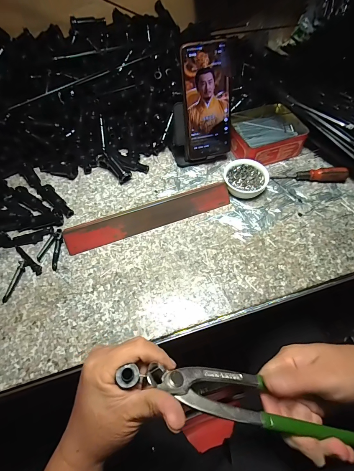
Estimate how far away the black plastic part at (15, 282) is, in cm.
36.9
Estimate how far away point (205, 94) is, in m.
0.432
